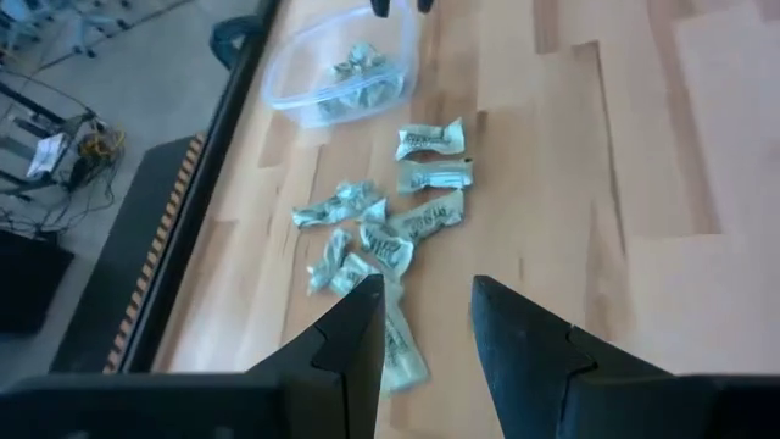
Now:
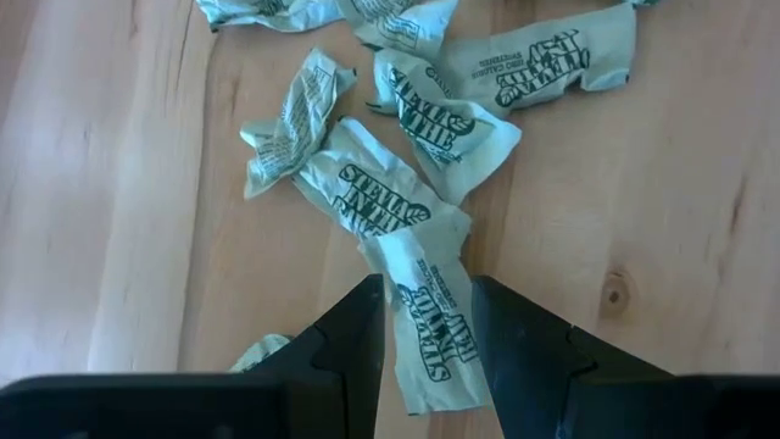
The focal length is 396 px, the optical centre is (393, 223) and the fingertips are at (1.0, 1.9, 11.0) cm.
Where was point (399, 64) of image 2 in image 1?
[367, 227]
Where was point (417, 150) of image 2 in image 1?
[379, 262]
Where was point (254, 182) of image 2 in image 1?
[311, 287]
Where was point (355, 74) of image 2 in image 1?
[351, 235]
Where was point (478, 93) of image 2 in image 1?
[403, 234]
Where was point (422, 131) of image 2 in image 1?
[377, 252]
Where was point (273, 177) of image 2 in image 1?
[319, 284]
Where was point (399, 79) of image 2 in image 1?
[368, 233]
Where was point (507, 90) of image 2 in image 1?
[413, 230]
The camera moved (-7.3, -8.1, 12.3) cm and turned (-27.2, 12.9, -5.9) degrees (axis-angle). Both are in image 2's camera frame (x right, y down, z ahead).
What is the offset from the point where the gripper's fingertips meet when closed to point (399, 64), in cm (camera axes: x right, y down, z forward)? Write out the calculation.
Same point in image 1: (367, 227)
Lens distortion: small
With the camera's turn undone = (367, 227) rotated by (27.2, -12.9, 5.9) degrees = (274, 11)
Parallax in x = 274 - 399 = -125 px
Pixels from centre = 274 - 393 = -119 px
Depth = (focal length × move right - pixels from centre × move ahead) / parallax = (396 × (-7.3) - (-119) × 12.3) / (-125) = (-2890.8 - (-1463.7)) / (-125) = -1427.1 / (-125) = 11.4 cm
Right of the camera = (x - centre x) × depth / focal length = (399 - 393) × 11.4 / 396 = 0.2 cm
Down from the camera = (y - centre y) × depth / focal length = (64 - 223) × 11.4 / 396 = -4.6 cm
From the fingertips = (right, down, depth) - fingertips = (0.2, -4.6, 11.4) - (1.0, 1.9, 11.0) = (-0.8, -6.5, 0.4) cm
Would closing now pinch that exact spot? no
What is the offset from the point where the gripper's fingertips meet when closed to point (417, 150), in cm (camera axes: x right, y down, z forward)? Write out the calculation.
Same point in image 1: (379, 262)
Lens distortion: small
With the camera's turn undone = (379, 262) rotated by (27.2, -12.9, 5.9) degrees = (288, 57)
Parallax in x = 288 - 417 = -129 px
Pixels from centre = 288 - 393 = -105 px
Depth = (focal length × move right - pixels from centre × move ahead) / parallax = (396 × (-7.3) - (-105) × 12.3) / (-129) = (-2890.8 - (-1291.5)) / (-129) = -1599.3 / (-129) = 12.4 cm
Right of the camera = (x - centre x) × depth / focal length = (417 - 393) × 12.4 / 396 = 0.8 cm
Down from the camera = (y - centre y) × depth / focal length = (150 - 223) × 12.4 / 396 = -2.3 cm
From the fingertips = (right, down, depth) - fingertips = (0.8, -2.3, 12.4) - (1.0, 1.9, 11.0) = (-0.2, -4.2, 1.4) cm
Would closing now pinch that exact spot? no
